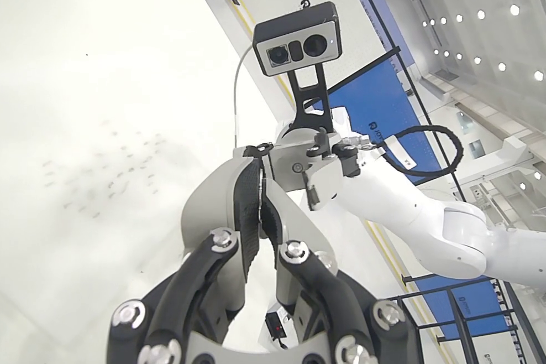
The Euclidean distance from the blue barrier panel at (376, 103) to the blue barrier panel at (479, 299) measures 2.658 meters.
